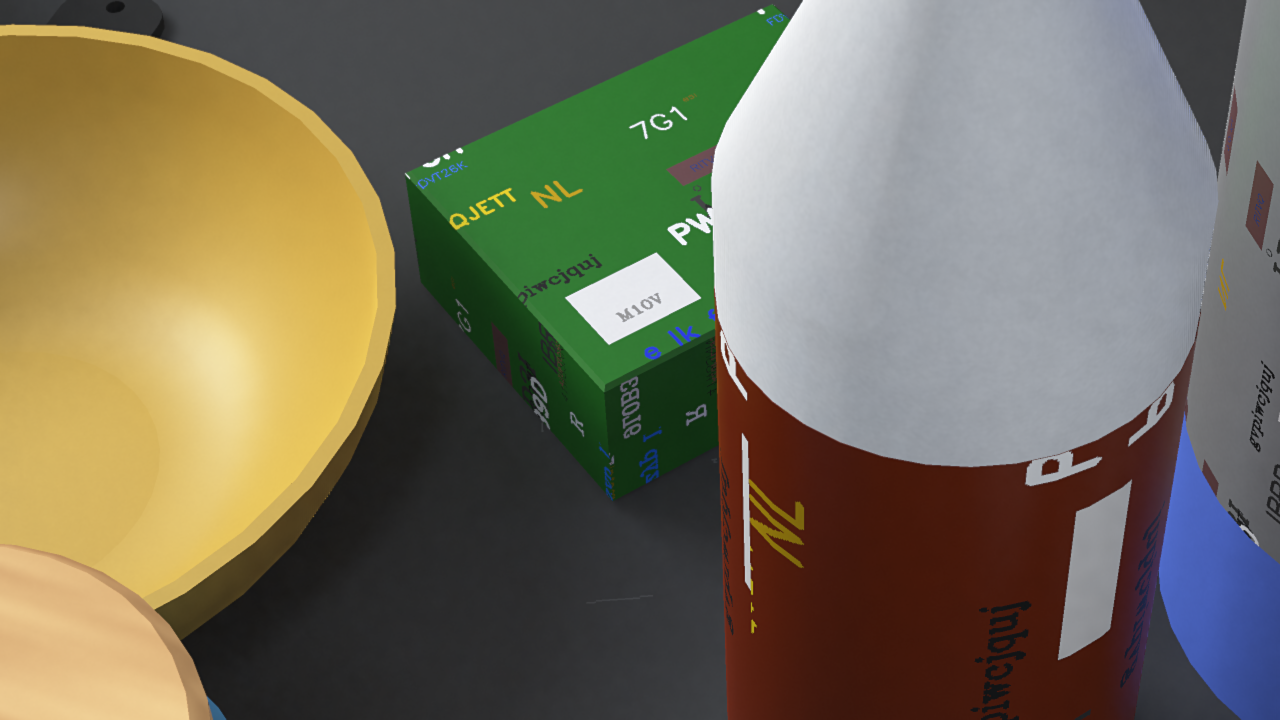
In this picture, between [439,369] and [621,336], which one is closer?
[621,336]

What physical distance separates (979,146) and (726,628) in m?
0.110

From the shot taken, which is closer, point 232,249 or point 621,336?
point 621,336

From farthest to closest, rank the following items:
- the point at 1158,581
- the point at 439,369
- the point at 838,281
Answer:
1. the point at 439,369
2. the point at 1158,581
3. the point at 838,281

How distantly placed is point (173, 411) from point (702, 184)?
4.03 inches

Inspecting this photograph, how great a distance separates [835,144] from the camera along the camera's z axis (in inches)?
11.19

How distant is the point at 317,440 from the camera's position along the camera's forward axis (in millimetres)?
431

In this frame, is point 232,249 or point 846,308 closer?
point 846,308

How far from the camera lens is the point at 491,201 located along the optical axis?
1.492 feet

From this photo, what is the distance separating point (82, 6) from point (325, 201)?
11.8 cm

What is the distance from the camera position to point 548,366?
44.1 cm

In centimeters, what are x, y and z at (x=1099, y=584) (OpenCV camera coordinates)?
(5.8, 2.8, 32.4)

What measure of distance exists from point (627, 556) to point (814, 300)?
0.152 m

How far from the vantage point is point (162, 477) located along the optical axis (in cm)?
44.7

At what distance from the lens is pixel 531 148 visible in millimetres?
464

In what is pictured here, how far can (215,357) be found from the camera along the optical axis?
463 mm

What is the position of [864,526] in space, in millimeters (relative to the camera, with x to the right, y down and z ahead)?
(27, 20, 312)

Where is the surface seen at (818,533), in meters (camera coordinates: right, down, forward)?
(0.022, 0.021, 0.318)

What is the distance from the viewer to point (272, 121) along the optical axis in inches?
18.01

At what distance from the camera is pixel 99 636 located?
0.280 meters

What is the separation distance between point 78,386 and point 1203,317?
0.665 ft

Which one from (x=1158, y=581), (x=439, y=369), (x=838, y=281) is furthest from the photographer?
(x=439, y=369)

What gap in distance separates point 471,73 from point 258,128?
2.90 inches
